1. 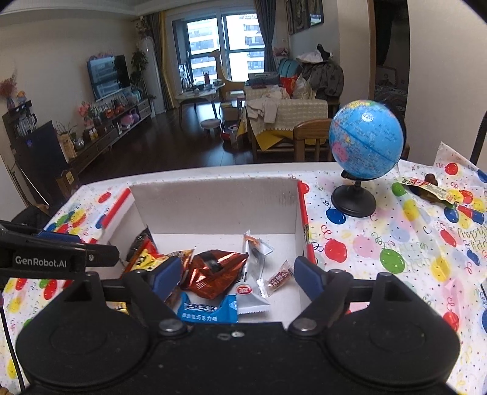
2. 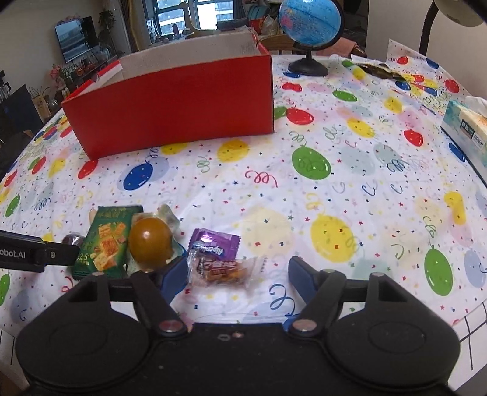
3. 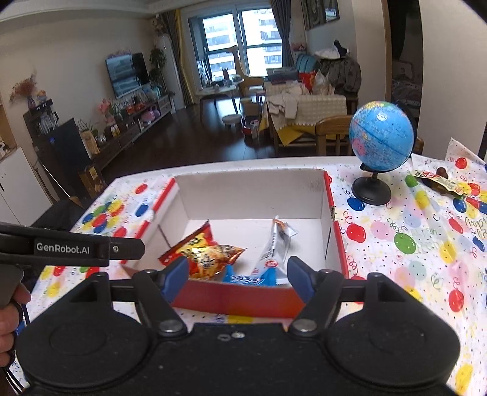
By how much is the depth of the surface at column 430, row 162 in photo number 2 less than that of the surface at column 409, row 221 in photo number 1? 0.12m
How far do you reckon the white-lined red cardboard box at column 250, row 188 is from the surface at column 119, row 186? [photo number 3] 0.48m
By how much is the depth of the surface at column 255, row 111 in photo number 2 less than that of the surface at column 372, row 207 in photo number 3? 0.16m
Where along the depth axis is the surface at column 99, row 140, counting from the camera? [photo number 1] 2.53m
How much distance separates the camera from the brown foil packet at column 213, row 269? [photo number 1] 0.26m
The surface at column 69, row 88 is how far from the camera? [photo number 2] 2.11m
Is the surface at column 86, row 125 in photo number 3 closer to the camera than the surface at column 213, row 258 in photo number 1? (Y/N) N
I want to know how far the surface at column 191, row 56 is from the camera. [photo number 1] 4.00m
